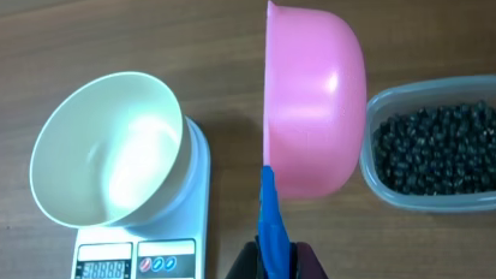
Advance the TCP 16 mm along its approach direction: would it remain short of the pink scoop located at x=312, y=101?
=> yes
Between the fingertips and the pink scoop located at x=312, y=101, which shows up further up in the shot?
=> In the shot, the pink scoop located at x=312, y=101 appears further up.
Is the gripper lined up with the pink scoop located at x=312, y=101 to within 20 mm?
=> no
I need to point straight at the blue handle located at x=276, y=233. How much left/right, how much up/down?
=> Move 0 mm left and 15 mm up.
